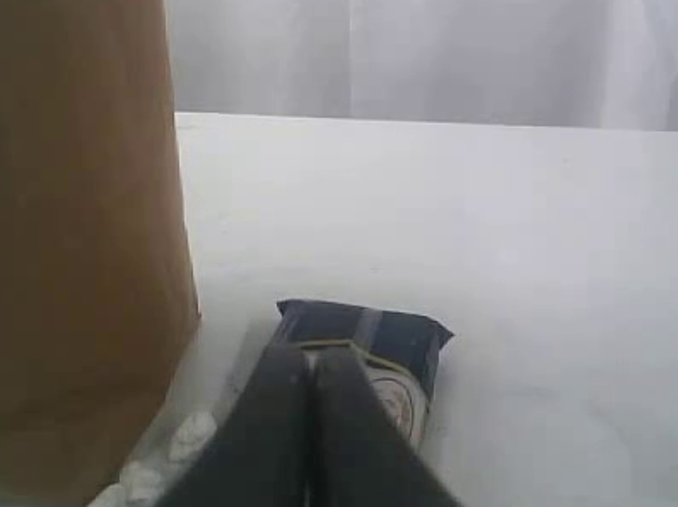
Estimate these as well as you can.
Q: I want to know how far point <373, 60> is from the camera. I need it in cm. Format: JSON
A: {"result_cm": 78.8}
Q: Guess how far point <504, 248> is from the lens. I need it in cm. Format: JSON
A: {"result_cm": 55.2}
Q: Estimate the distance between the camera and point <113, 111>. I need it in cm. Format: JSON
A: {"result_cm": 32.1}
Q: How far does point <344, 395> lie from the point of view of this shot, in cm? Format: JSON
A: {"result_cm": 10.2}
